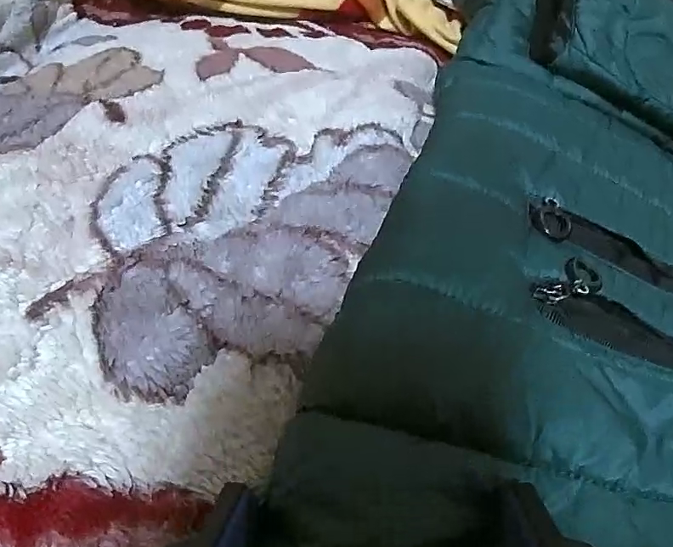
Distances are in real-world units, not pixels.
Question: Any idea how far the spot at 479,515 is from the spot at 636,97?
Answer: 25.6 cm

Question: Any idea how far the spot at 97,105 is from the spot at 172,271?
Answer: 11.8 cm

Question: Any idea how far the spot at 561,260 is from the spot at 605,273?
Answer: 1.8 cm

